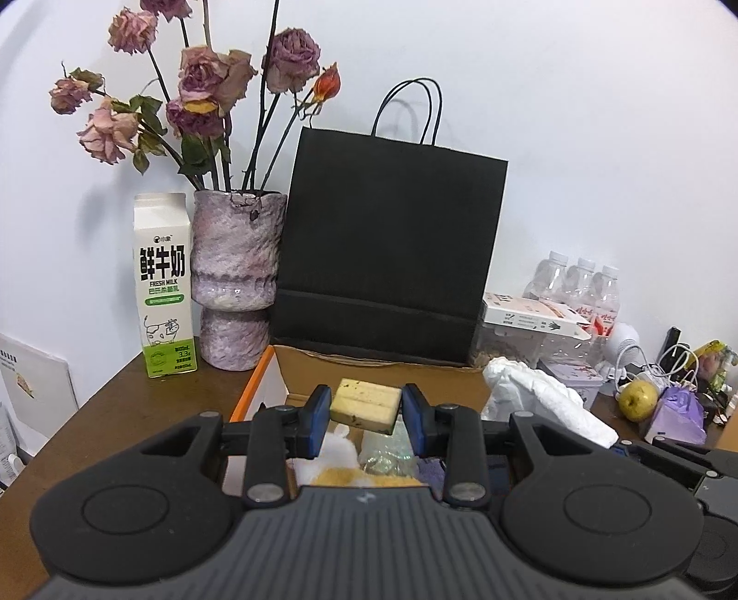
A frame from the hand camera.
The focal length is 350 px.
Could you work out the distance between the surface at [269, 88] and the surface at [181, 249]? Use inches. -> 8.3 in
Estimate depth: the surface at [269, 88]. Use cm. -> 28.8 cm
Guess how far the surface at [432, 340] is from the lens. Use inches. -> 17.0 in
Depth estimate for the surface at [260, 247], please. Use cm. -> 40.2 cm
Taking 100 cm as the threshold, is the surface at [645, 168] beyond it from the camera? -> no
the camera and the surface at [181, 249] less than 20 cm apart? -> no
